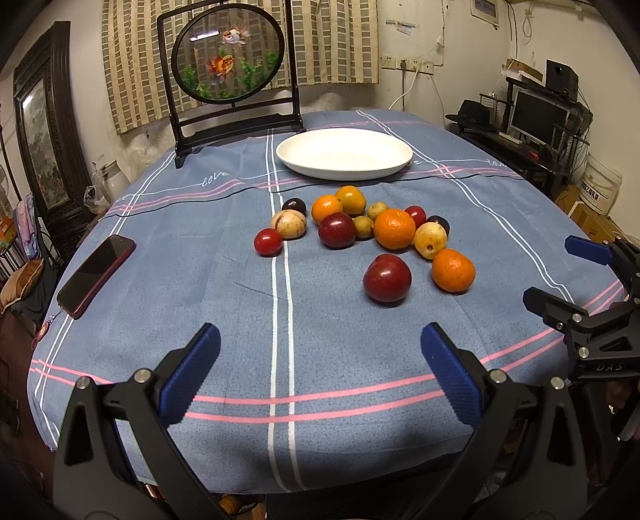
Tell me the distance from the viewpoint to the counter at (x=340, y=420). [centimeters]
Measured from the camera, the counter at (x=340, y=420) is 12.8 cm away.

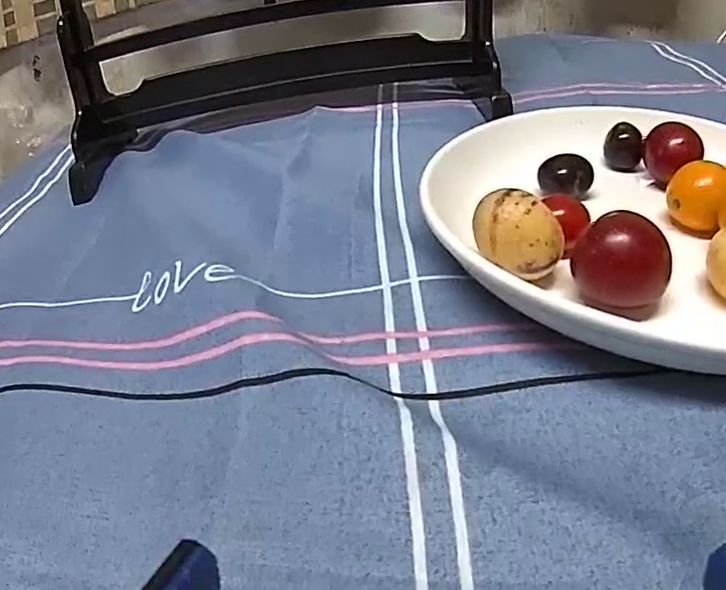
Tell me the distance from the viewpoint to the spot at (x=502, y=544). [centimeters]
Measured from the camera, the spot at (x=502, y=544) is 16.7 cm away.

